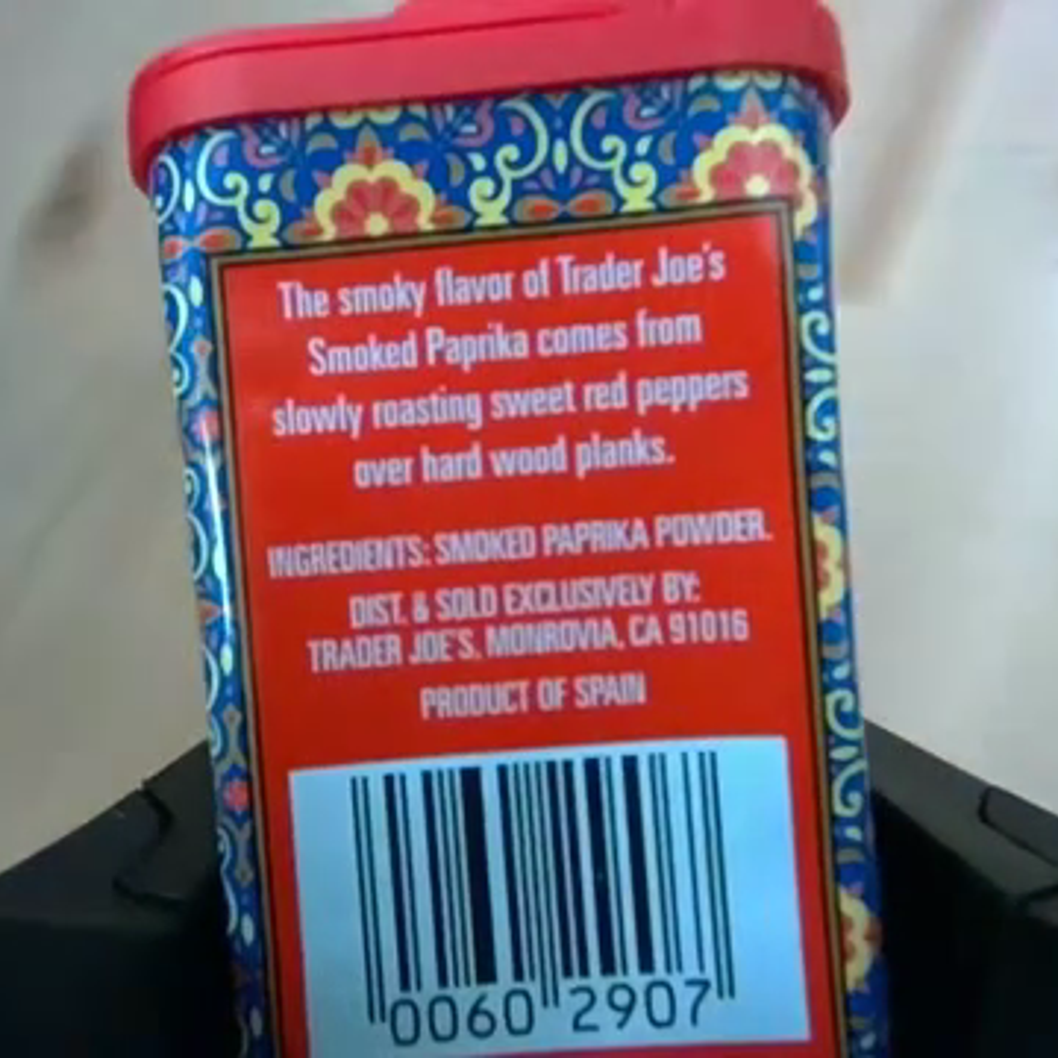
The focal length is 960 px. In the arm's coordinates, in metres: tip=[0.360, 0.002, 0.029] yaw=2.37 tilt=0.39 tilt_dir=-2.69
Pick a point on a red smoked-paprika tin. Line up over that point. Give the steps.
Red smoked-paprika tin: pixel (512, 589)
Spot straight below the gripper: (537, 704)
Offset right in the picture ≈ -0.013 m
Offset up in the picture ≈ 0.015 m
Picture right, in the arm's axes = (cos(yaw), sin(yaw)) = (cos(2.37), sin(2.37)) = (-0.717, 0.697)
Picture up, in the arm's axes = (-sin(yaw), cos(yaw)) = (-0.697, -0.717)
Move = offset right · picture right + offset up · picture up = -0.013 · (-0.717, 0.697) + 0.015 · (-0.697, -0.717) = (-0.001, -0.020) m
Goal = tip + move = (0.360, 0.002) + (-0.001, -0.020) = (0.359, -0.018) m
Distance to move = √((-0.001)² + (-0.020)²) = 0.02002 m
Lined up to begin with (within 0.02 m)? 0.02002 ≥ 0.02, so no
